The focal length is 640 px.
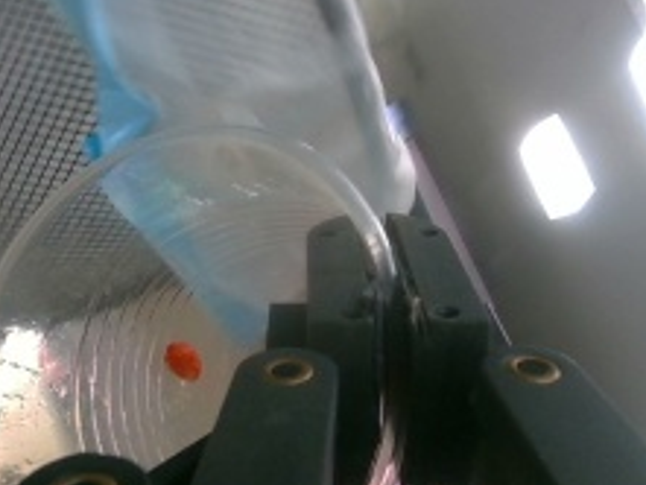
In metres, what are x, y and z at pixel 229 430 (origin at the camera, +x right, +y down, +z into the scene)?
(-0.009, 0.018, 0.061)

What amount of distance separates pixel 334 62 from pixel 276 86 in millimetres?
19

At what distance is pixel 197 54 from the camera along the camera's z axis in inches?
6.58

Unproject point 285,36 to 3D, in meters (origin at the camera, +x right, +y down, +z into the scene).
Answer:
(-0.011, -0.057, 0.174)

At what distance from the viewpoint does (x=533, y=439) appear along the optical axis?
0.059 m

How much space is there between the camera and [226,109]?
6.87 inches

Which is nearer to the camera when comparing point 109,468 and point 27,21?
point 109,468

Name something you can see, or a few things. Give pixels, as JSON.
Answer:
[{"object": "clear plastic cup", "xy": [176, 314]}]

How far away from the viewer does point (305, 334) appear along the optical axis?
85mm

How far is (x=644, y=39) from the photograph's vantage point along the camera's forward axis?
2137mm

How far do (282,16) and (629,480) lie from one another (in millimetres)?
147

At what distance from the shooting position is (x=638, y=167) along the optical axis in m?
2.358

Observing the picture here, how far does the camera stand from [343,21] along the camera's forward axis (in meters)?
0.178

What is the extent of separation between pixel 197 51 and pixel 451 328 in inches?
4.71

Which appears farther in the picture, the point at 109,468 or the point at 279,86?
the point at 279,86

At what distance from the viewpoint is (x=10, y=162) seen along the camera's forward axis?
7.65 inches
